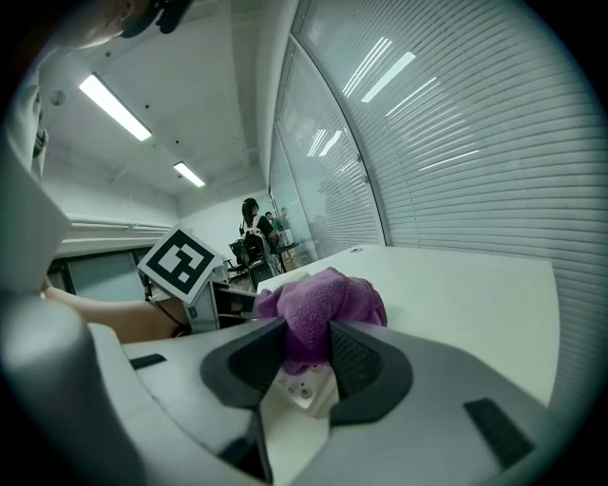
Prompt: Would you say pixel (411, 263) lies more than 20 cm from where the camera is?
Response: Yes.

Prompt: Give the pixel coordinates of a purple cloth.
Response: (321, 302)

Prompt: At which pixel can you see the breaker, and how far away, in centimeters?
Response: I can't tell, because I don't see any breaker.

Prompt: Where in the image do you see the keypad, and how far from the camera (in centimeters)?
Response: I can't find the keypad in this picture.

